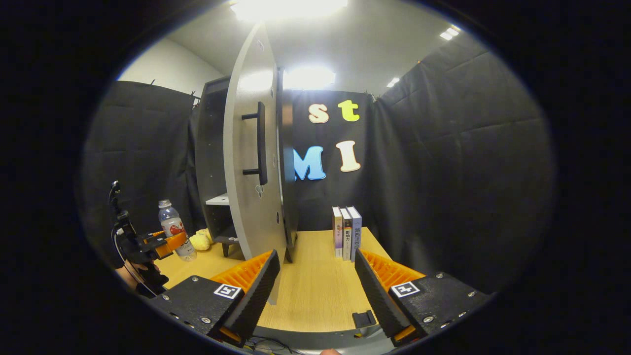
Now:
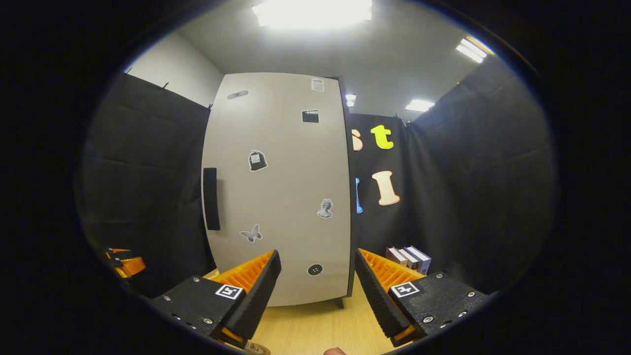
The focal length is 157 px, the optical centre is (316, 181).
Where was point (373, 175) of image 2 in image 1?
[337, 144]
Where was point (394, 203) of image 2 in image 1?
[355, 170]
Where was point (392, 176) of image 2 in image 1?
[355, 145]
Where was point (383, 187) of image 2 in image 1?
[346, 155]
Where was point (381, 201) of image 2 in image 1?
[343, 168]
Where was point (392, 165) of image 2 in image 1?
[356, 135]
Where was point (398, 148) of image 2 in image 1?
[364, 120]
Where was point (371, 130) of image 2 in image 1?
[339, 104]
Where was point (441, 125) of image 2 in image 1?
[404, 98]
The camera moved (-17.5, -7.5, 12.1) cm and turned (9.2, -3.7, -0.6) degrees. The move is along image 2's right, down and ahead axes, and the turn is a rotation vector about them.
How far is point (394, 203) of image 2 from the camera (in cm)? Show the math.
Match in image 1: (355, 170)
Lens distortion: too large to triangulate
Estimated depth ~ 99.0 cm
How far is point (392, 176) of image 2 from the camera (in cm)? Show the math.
Match in image 1: (355, 145)
Lens distortion: too large to triangulate
Estimated depth ~ 105.1 cm
